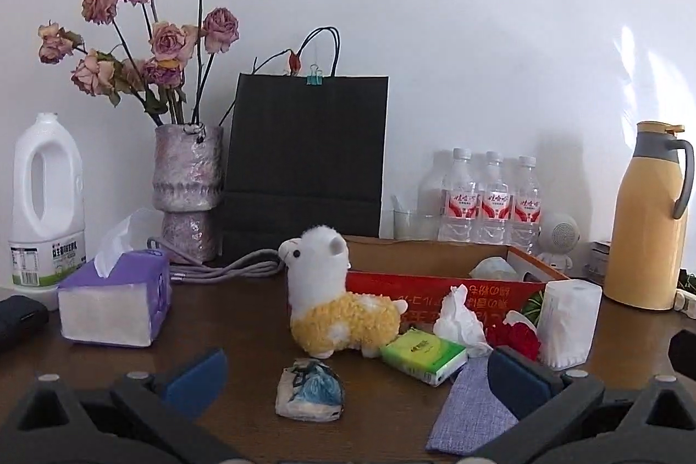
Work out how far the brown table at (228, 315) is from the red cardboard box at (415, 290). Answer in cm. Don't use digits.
twenty-two centimetres
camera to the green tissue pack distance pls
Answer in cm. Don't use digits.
thirty-five centimetres
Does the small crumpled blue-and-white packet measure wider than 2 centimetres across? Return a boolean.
true
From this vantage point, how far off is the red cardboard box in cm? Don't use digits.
forty centimetres
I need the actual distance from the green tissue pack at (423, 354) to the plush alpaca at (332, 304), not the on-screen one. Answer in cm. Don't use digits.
nine centimetres
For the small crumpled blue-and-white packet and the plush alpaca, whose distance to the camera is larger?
the plush alpaca
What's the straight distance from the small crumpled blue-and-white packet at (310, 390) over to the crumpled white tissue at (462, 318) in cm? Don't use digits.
seventeen centimetres
